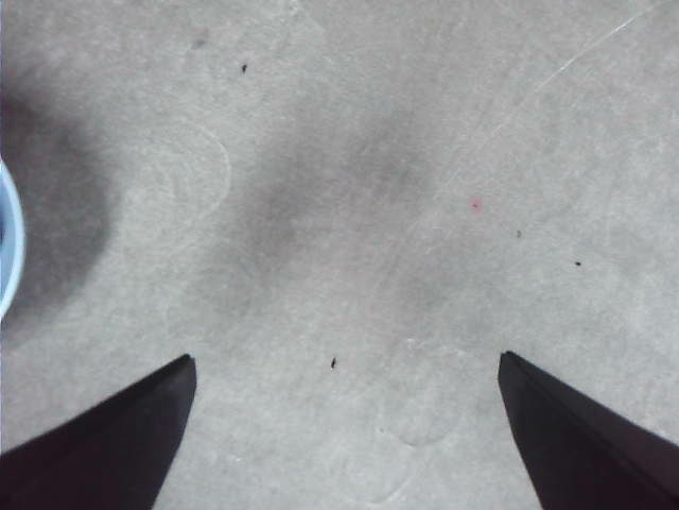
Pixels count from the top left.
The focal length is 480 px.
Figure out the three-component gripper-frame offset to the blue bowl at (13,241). 12.0 cm left, 1.4 cm up, 5.7 cm forward.
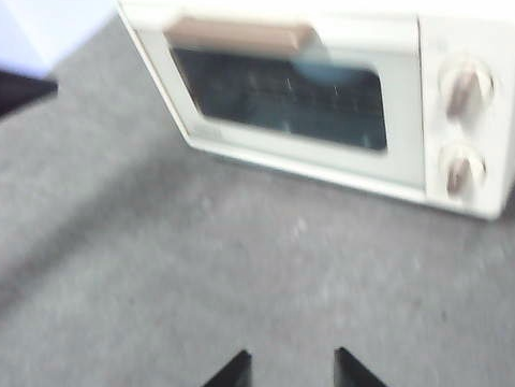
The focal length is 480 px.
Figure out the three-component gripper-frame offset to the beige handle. 6.0 cm left, 9.1 cm up, 31.1 cm forward.
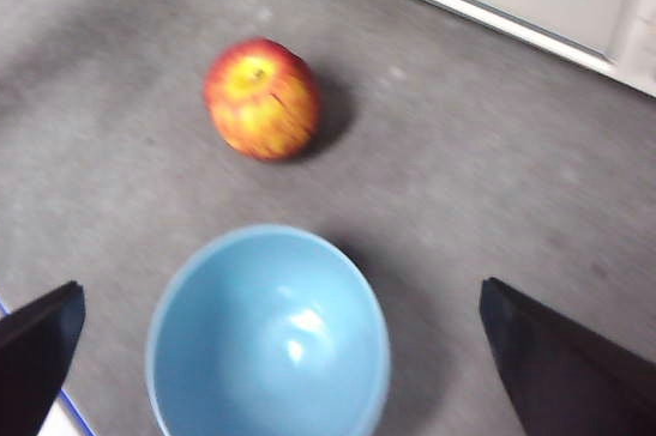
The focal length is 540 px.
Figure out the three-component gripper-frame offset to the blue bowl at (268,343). 0.9 cm left, 13.8 cm down, 15.3 cm forward.
